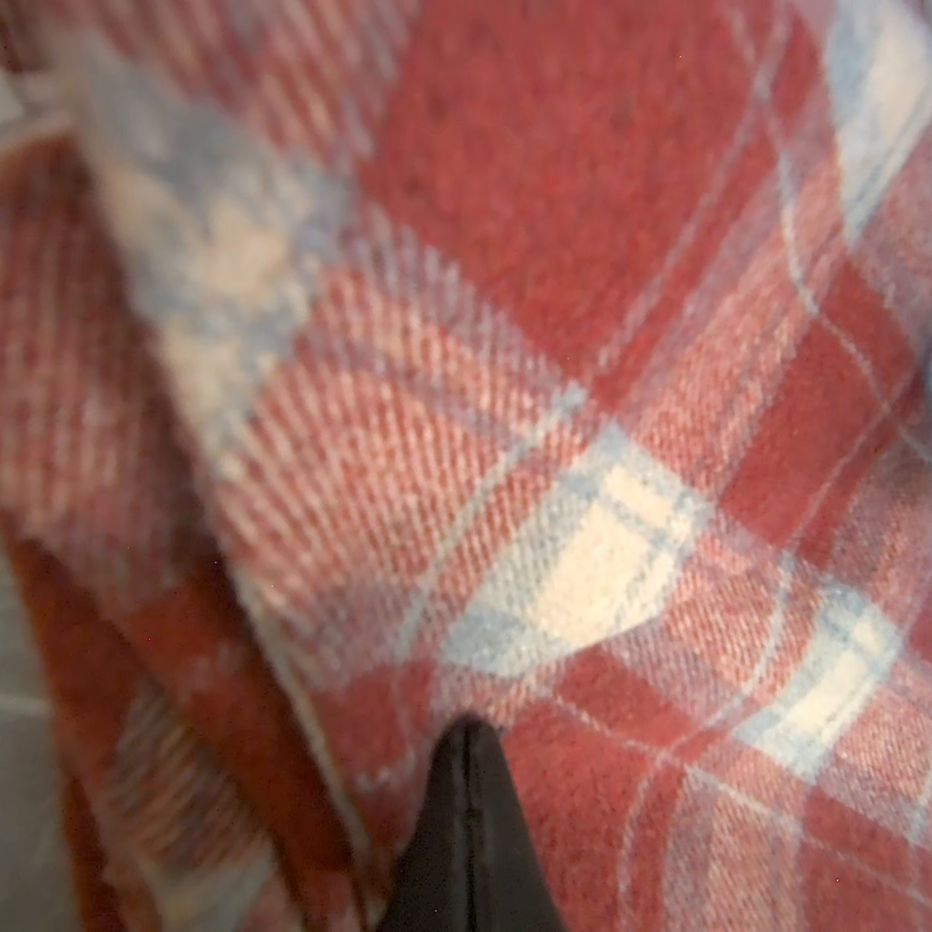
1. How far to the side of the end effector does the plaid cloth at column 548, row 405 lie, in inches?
0.5 inches to the right
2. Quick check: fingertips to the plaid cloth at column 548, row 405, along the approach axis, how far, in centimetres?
1.4 centimetres
